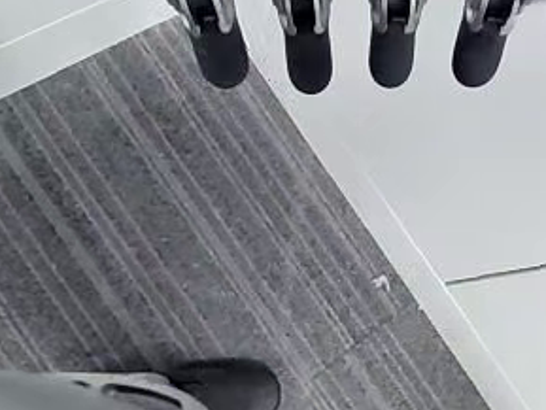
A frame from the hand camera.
Give me the range from the camera to the spot at pixel (x=159, y=256). No need to be exact. Spell it out.
Answer: Sixty-six centimetres
Estimate how far from the lens the spot at pixel (x=376, y=210) is. No need to be exact. Spell it out.
Answer: Sixty-one centimetres
How far off is the spot at pixel (x=42, y=101) from whoever took this picture? No need to be exact. Spell it out.
Answer: Sixty-seven centimetres
From the camera, how far is the spot at pixel (x=492, y=339)? No need to be exact. Spell it out.
Answer: Fifty-one centimetres
Is the spot at pixel (x=308, y=256) or is the spot at pixel (x=494, y=278) the farther one from the camera?
Answer: The spot at pixel (x=308, y=256)
Along the viewing direction, how far away is the spot at pixel (x=273, y=155)? No need to be exact. Spell it out.
Answer: Sixty-nine centimetres
